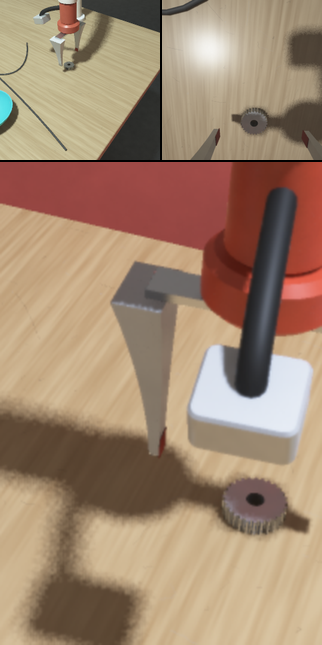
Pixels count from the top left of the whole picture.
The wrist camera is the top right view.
Q: Is the point at (278, 72) more distant from the camera than 300 mm?
A: nope
Q: Depth of the gear @ (254, 125) from the viewer? Roughly is fine. Tell me briefly.
A: Its depth is about 166 mm.
Q: How far is the point at (274, 105) from where the picture was taken? Roughly is fine. Tell me briefly.
A: It's 164 mm away.
Q: Range to the point at (302, 58)? Roughly is fine. Tell me briefly.
A: About 143 mm from the camera.
Q: Quick one: depth of the point at (293, 108)? Roughly is fine. Tell me briefly.
A: Approximately 162 mm.
Q: Depth-wise, the point at (282, 81) or the point at (259, 151): which comes first? Tell me briefly.
A: The point at (282, 81), by the look of it.
